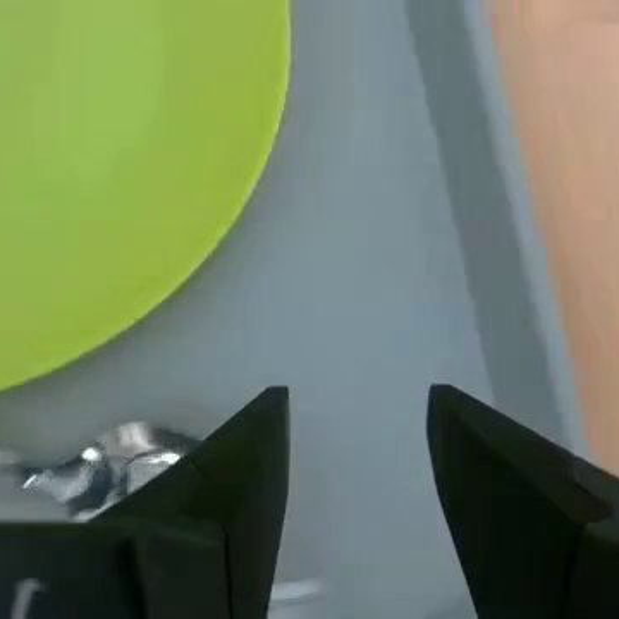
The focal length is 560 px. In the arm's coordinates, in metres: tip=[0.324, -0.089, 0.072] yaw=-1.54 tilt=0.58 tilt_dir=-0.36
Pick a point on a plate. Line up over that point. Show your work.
Plate: pixel (11, 147)
Spot straight below the gripper: (274, 407)
Gap right in the image ≈ -0.085 m
Gap up in the image ≈ 0.077 m
Image right, in the arm's axes = (cos(yaw), sin(yaw)) = (cos(-1.54), sin(-1.54)) = (0.031, -1.000)
Image up, in the arm's axes = (-sin(yaw), cos(yaw)) = (1.000, 0.031)
Move = gap right · image right + gap up · image up = -0.085 · (0.031, -1.000) + 0.077 · (1.000, 0.031) = (0.074, 0.087) m
Goal = tip + move = (0.324, -0.089) + (0.074, 0.087) = (0.398, -0.002) m
Length of the move = √(0.074² + 0.087²) = 0.114 m
Already lined up (within 0.02 m)? 0.114 ≥ 0.02, so no
